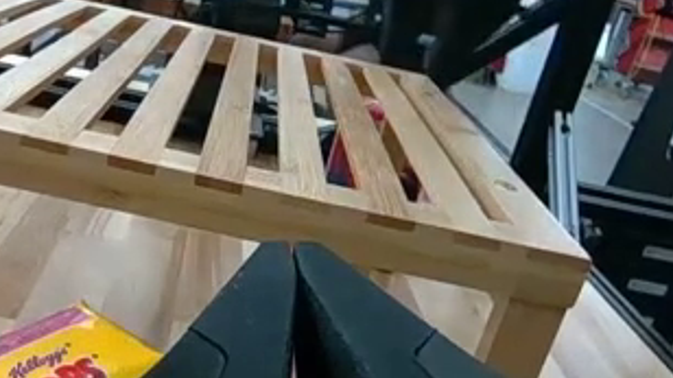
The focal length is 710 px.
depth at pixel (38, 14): 36.3 centimeters
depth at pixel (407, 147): 30.4 centimeters
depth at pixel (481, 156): 31.7 centimeters
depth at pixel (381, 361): 7.0 centimeters
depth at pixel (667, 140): 370.2 centimeters
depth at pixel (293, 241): 23.2 centimeters
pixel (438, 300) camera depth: 56.5 centimeters
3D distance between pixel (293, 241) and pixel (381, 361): 16.3 centimeters
